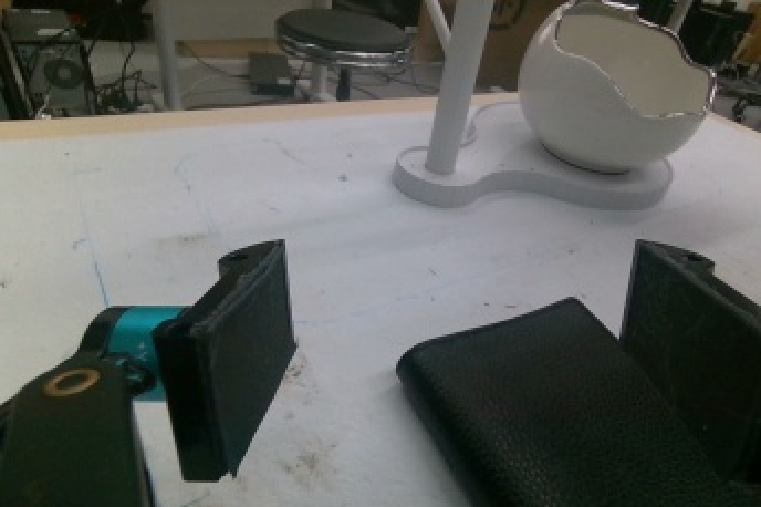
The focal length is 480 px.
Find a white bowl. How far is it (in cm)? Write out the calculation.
Location: (616, 91)
Endpoints: (534, 40), (684, 141)
Apparent span = sqrt((684 - 534)^2 + (141 - 40)^2) = 181 px
Physical span ≈ 12.4 cm
Depth = focal length * physical span / apparent span = 480 * 12.4 / 181 = 32.9 cm
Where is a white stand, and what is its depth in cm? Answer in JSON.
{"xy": [507, 162], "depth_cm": 34.9}
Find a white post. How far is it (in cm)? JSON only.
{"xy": [463, 80], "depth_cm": 28.2}
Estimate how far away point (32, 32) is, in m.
1.260
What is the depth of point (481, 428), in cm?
16.0
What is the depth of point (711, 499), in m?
0.153
